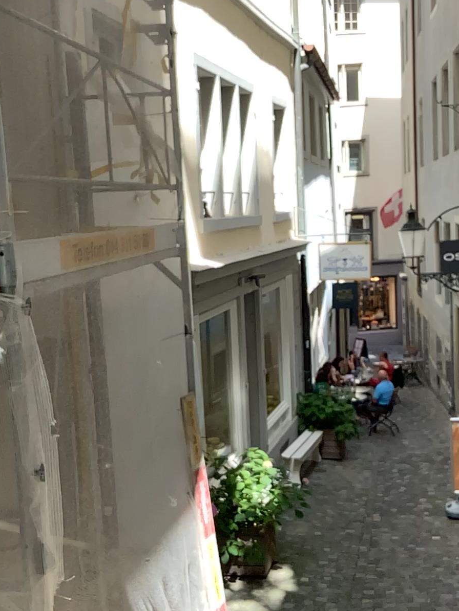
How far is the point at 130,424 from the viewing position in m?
3.87

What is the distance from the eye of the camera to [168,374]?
421cm

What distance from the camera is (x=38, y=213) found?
299 centimetres

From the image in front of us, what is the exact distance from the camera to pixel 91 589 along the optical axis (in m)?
3.53

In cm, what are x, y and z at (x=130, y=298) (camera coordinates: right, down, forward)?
(-47, -3, 395)

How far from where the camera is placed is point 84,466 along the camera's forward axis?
3.45 meters

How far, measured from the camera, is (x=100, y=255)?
3.61m

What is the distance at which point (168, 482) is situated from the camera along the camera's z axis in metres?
4.12

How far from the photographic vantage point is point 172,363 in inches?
168

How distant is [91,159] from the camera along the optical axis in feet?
11.6
